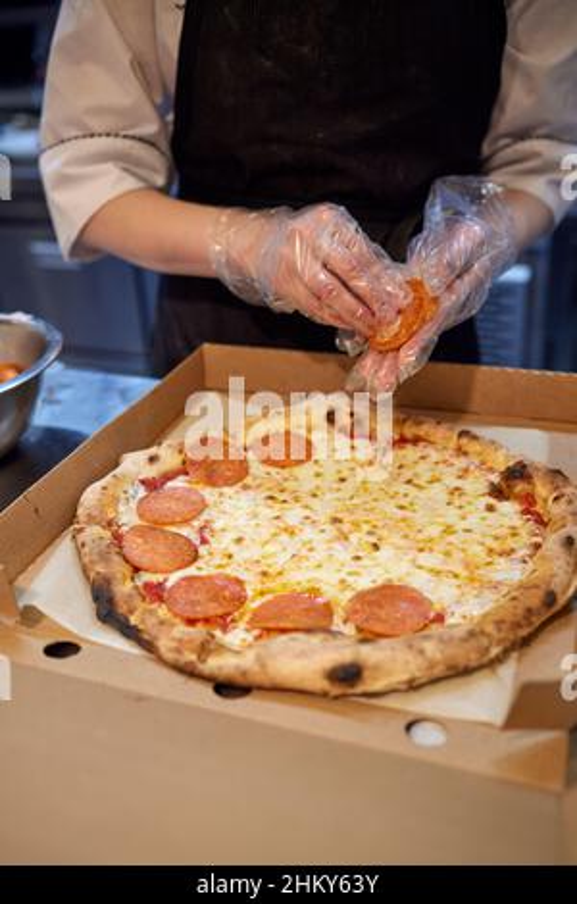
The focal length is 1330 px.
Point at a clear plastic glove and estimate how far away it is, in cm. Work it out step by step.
Pixel: (447, 272)
Edges: (383, 391), (493, 183)
Size in the image = sqrt((493 - 383)^2 + (391 - 183)^2) = 235 px
True size ≈ 17.5 cm
Distance = focal length * true size / size in the image = 1330 * 17.5 / 235 = 99.0 cm
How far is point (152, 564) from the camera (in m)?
0.890
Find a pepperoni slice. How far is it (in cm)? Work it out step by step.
Pixel: (389, 610)
Edges: (349, 610), (431, 610)
Size in the image = 431 - 349 = 82 px
True size ≈ 5.2 cm
Distance = focal length * true size / size in the image = 1330 * 5.2 / 82 = 84.3 cm
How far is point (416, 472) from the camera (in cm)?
99.3
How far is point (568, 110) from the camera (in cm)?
106.3
